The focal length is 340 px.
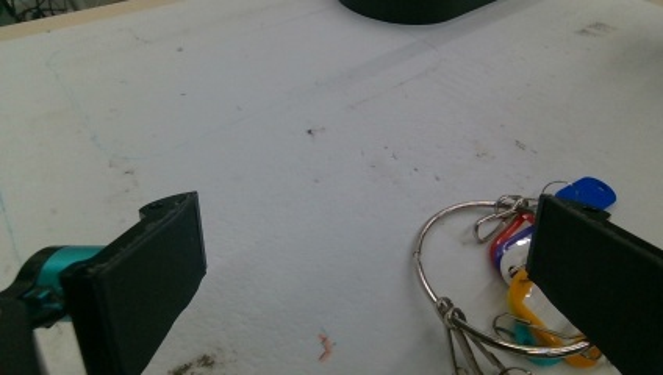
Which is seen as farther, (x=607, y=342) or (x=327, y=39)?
(x=327, y=39)

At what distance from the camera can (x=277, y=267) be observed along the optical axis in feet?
0.552

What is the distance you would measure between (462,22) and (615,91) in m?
0.155

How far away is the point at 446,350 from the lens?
0.482 feet

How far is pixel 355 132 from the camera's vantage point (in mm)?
236

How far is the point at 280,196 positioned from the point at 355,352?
3.65 inches

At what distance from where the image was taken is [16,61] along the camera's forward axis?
26.9 cm

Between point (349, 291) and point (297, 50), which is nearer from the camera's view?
point (349, 291)

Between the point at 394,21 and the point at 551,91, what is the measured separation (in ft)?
0.529

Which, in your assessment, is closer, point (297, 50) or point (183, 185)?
point (183, 185)

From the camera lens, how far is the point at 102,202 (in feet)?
0.617

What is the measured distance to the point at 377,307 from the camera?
0.519ft

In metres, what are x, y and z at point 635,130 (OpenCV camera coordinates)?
(0.229, -0.043, 0.254)

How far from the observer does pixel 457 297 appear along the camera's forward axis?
162 mm

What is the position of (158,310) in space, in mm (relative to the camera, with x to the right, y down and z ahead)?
(-36, 25, 69)

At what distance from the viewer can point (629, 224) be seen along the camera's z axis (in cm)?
19.6

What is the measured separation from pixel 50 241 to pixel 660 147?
390 mm

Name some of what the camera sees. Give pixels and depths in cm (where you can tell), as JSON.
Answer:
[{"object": "blue tag", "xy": [585, 192], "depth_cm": 20.0}, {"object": "wire ring", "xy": [426, 258]}]
